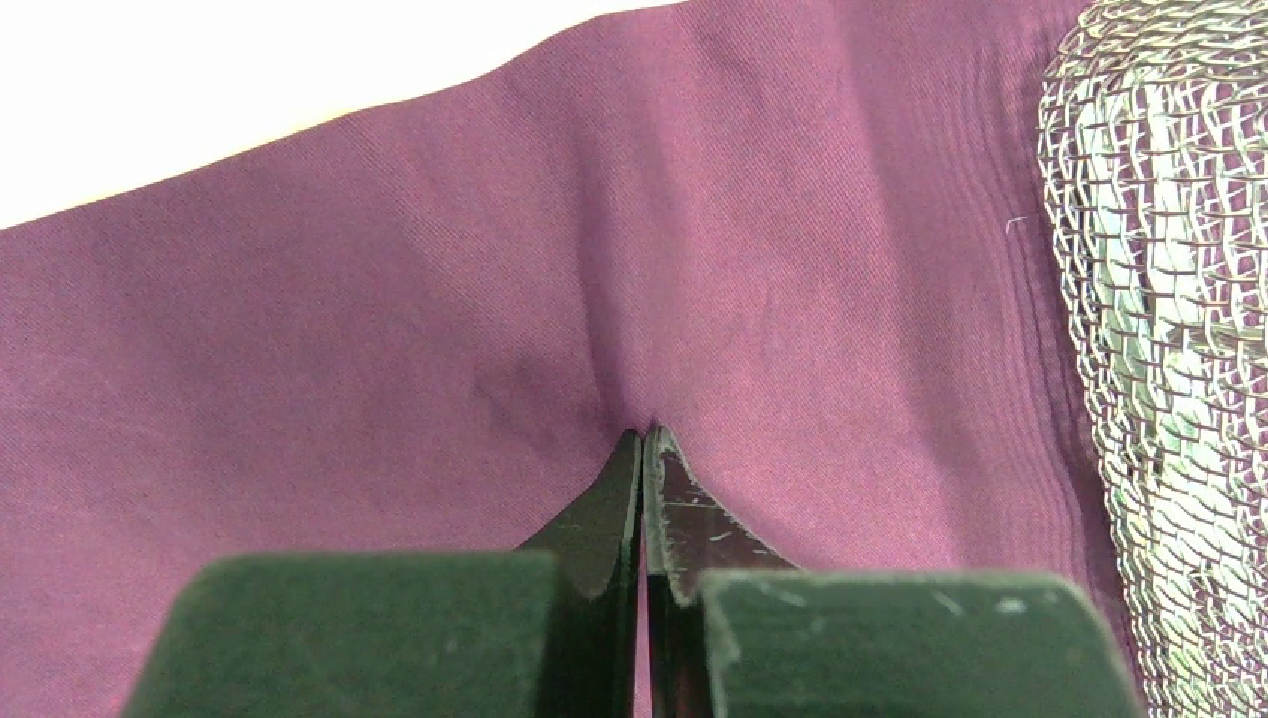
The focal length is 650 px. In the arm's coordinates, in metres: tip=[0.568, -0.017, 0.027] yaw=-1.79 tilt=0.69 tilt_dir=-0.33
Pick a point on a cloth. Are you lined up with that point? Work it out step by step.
Cloth: at (693, 228)
Where the gripper would land if lowered vertically: (638, 438)
Gap right in the image ≈ 0.012 m
Gap up in the image ≈ 0.049 m
Image right, in the arm's axes = (cos(yaw), sin(yaw)) = (cos(-1.79), sin(-1.79)) = (-0.217, -0.976)
Image up, in the arm's axes = (-sin(yaw), cos(yaw)) = (0.976, -0.217)
Move = gap right × image right + gap up × image up = 0.012 × (-0.217, -0.976) + 0.049 × (0.976, -0.217) = (0.045, -0.022) m
Goal = tip + move = (0.568, -0.017) + (0.045, -0.022) = (0.613, -0.039) m
Length of the move = √(0.045² + (-0.022)²) = 0.050 m
Lined up (within 0.02 m)? 0.050 ≥ 0.02, so no
